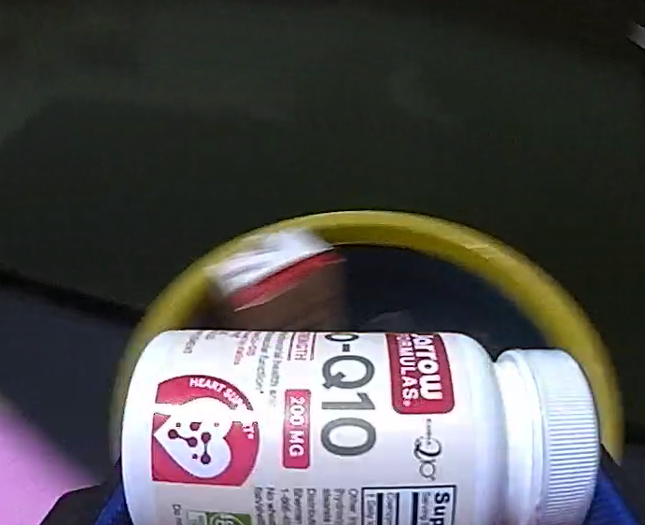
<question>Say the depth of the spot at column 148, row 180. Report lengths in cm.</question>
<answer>around 76.9 centimeters</answer>
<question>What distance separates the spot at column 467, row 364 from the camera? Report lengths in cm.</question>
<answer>around 10.1 centimeters</answer>
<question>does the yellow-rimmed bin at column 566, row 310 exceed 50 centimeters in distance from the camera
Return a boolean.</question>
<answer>false</answer>
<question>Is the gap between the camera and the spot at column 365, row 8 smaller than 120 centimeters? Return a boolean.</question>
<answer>true</answer>
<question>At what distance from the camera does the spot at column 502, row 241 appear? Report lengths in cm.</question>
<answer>around 66.0 centimeters</answer>
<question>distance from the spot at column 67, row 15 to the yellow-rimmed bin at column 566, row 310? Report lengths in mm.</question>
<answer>around 617 millimeters</answer>
